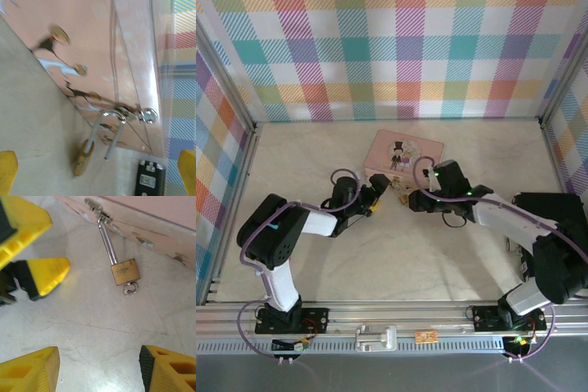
1. The grey key located at <130, 289> is how far from the camera?
approx. 200 millimetres
2. whether the pink tin located at <164, 220> is farther from the viewer than the small brass padlock located at <125, 272>
no
3. From where this photo was taken, how far away is the spot at <100, 378>?
approx. 203 millimetres
4. Estimate the distance between the camera and the spot at <19, 281>.
approx. 225 millimetres
